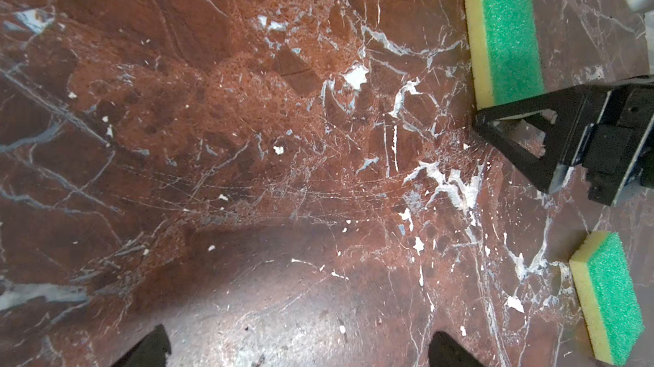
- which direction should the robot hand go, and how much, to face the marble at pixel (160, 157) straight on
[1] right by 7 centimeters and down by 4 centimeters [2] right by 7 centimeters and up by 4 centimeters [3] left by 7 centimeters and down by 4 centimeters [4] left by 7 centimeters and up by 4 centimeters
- 4
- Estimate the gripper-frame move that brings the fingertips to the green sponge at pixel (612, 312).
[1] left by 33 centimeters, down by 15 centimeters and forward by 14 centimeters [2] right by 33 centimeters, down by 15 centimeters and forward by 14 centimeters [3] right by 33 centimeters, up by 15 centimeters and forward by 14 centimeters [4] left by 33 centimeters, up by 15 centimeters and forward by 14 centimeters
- 2
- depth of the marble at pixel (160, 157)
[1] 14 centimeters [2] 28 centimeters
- 1
